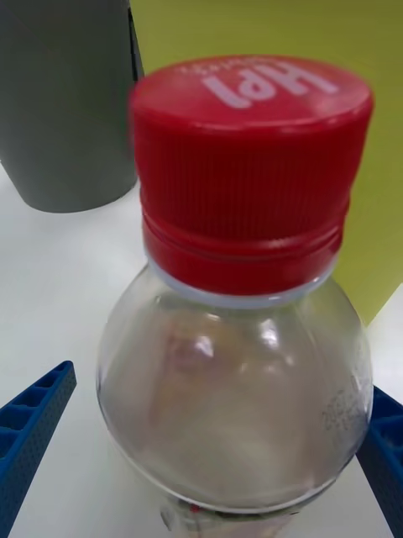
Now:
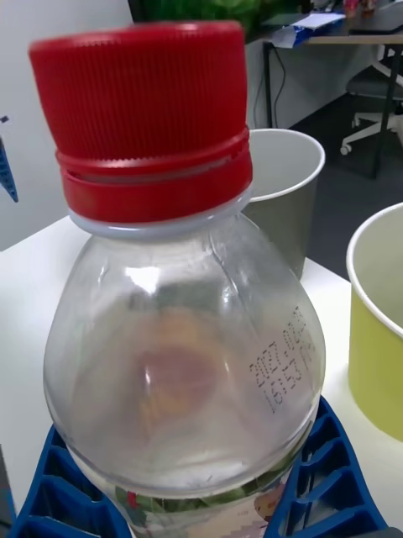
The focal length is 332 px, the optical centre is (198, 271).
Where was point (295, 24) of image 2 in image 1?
out of view
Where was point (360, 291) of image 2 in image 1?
out of view
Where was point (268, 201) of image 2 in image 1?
out of view
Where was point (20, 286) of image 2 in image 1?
out of view
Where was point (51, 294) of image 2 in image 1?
out of view
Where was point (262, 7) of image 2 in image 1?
out of view
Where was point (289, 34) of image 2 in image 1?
out of view
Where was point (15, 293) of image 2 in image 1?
out of view
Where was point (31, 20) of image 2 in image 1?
out of view
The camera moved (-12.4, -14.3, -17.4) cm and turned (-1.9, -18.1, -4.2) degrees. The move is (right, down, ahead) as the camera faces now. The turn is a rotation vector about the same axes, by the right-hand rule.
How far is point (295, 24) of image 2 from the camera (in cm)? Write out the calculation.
Same point in image 1: out of view, so can't triangulate
Depth: about 176.6 cm
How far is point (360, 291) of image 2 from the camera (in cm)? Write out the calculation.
Same point in image 1: out of view, so can't triangulate
Depth: about 28.7 cm
